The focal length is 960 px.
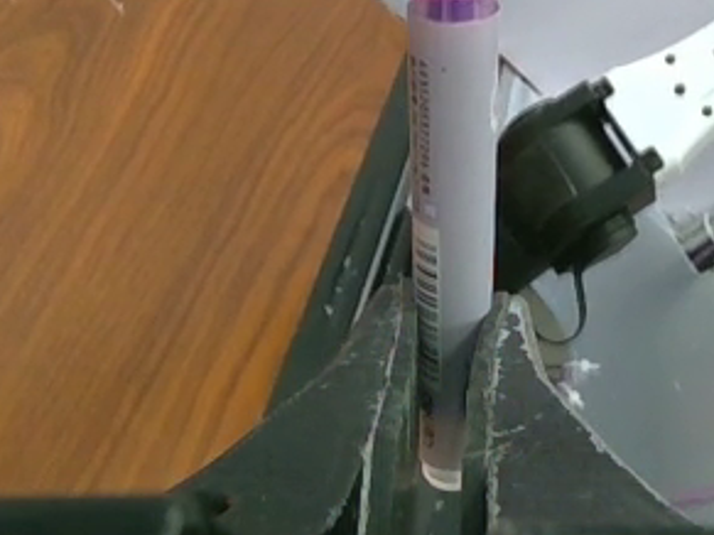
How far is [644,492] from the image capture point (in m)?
0.08

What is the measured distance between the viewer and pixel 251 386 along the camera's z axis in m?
0.46

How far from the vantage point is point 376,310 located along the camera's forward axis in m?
0.13

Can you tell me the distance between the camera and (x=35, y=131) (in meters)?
0.45

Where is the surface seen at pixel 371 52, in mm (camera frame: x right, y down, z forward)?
(11, -156, 689)

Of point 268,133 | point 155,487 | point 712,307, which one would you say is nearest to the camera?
point 155,487

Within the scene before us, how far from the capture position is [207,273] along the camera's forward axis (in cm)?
47.4

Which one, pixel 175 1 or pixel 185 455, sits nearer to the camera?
pixel 185 455

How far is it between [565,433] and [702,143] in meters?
0.43

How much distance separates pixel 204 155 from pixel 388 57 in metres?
0.23

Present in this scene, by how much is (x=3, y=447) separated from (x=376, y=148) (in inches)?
12.75

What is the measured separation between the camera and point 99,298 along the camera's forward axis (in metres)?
0.43

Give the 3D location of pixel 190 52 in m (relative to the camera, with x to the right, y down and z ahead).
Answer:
(-0.094, -0.123, 0.553)

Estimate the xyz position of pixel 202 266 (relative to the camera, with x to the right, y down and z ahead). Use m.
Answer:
(-0.072, -0.002, 0.473)

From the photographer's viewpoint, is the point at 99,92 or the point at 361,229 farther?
the point at 361,229

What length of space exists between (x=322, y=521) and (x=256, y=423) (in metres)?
0.38

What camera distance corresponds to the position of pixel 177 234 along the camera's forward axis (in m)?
0.47

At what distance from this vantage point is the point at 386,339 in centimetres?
12.1

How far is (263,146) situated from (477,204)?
0.44 metres

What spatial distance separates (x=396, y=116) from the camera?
2.171 feet

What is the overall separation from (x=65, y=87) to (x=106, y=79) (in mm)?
27

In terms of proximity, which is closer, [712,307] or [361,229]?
[361,229]

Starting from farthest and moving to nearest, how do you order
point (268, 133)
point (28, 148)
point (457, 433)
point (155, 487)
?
point (268, 133) > point (28, 148) > point (155, 487) > point (457, 433)
